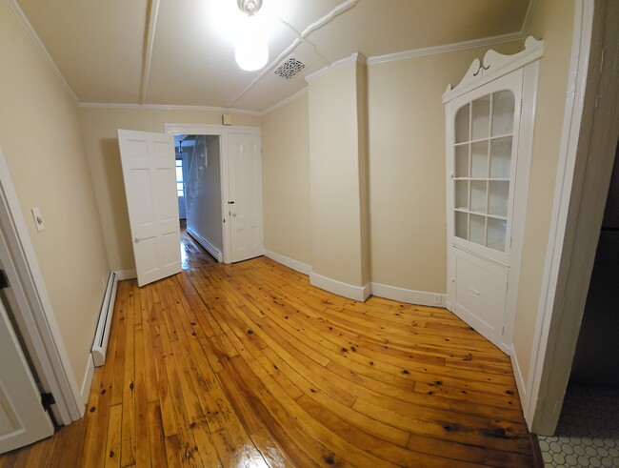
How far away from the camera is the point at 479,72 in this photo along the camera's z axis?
1.94 metres

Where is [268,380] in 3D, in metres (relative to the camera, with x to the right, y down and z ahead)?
(-0.30, 1.05, 1.74)

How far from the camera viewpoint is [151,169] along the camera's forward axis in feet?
11.2

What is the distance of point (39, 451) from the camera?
1324 mm

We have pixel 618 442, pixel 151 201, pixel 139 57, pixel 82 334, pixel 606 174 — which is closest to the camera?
pixel 606 174

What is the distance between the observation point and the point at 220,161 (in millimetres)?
4004

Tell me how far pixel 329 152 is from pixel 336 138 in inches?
6.4

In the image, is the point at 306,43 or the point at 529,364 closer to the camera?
the point at 529,364

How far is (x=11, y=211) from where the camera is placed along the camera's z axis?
120 cm

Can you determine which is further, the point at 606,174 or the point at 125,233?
the point at 125,233

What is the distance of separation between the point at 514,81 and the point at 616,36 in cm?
90

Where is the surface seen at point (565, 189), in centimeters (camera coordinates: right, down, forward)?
(114, -20, 108)

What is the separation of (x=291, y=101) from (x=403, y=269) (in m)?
2.79

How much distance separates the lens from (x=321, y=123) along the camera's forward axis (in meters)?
2.85

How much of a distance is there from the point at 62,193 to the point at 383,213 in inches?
117

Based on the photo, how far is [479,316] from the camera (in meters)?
2.14

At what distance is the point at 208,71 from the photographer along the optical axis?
260 centimetres

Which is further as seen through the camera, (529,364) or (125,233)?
(125,233)

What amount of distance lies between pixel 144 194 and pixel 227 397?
2.97 meters

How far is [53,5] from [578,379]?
4.09 meters

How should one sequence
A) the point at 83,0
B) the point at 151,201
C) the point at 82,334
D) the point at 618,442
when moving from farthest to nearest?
the point at 151,201 → the point at 82,334 → the point at 83,0 → the point at 618,442

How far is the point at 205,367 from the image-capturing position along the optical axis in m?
1.88

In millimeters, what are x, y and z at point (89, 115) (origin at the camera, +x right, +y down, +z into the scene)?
(-3019, -1624, 3338)
